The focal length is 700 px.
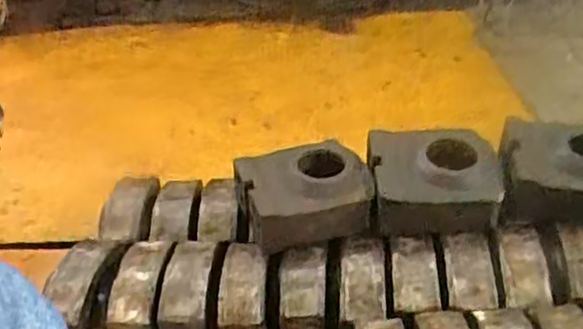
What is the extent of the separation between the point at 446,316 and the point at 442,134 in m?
0.30

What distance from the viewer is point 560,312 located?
87.8 centimetres

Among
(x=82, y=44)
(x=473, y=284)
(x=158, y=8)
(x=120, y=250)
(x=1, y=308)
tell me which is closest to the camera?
(x=1, y=308)

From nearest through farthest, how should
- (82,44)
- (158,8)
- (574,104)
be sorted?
(574,104) < (82,44) < (158,8)

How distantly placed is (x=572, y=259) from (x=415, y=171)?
241 millimetres

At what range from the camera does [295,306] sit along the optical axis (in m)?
0.93

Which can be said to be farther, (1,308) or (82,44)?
(82,44)

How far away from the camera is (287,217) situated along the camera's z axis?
3.212 feet

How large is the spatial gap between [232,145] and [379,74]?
41.0 centimetres

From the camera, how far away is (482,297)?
940mm

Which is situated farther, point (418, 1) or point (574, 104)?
point (418, 1)

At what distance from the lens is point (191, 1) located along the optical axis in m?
2.22

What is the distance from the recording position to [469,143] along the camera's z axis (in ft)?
3.36

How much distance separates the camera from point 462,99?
167.5 cm

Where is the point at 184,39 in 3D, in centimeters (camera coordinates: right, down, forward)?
(-31.8, -37.1, 207.0)

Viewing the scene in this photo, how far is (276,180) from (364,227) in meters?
0.14

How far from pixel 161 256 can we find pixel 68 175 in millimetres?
640

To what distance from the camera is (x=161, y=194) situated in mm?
1139

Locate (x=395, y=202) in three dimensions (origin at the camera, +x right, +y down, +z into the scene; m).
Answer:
(0.144, 0.053, 0.963)

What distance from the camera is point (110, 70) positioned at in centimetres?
191.9

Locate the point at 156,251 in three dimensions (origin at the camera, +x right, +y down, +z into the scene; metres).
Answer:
(-0.198, 0.127, 1.030)

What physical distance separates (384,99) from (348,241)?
2.237ft

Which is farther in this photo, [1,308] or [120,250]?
[120,250]
